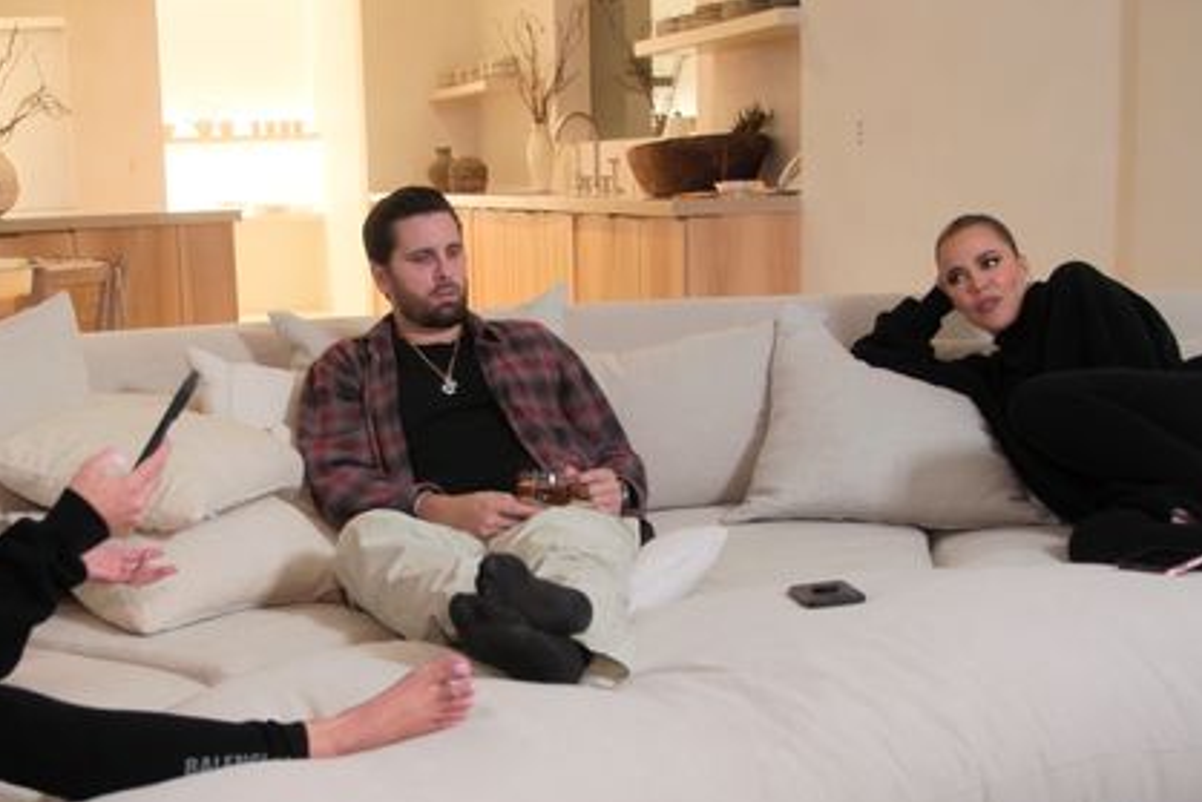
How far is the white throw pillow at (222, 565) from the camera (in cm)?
279.7
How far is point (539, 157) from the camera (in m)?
7.973
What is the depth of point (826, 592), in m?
2.697
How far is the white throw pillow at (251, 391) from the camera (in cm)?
324.4
